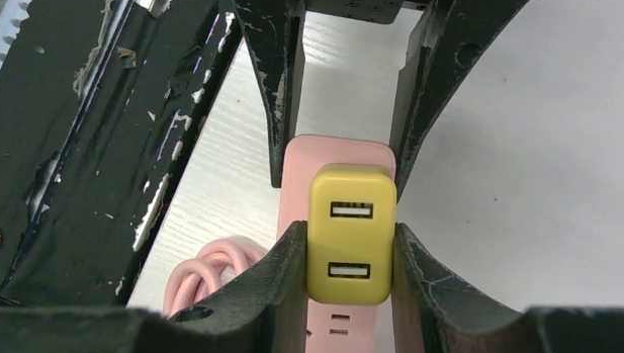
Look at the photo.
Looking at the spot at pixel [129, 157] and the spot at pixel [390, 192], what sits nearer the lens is the spot at pixel [390, 192].
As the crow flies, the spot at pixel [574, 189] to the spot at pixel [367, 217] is eighteen centimetres.
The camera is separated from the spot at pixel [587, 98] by twenty-four centimetres.
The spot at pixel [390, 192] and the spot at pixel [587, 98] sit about nineteen centimetres from each other.
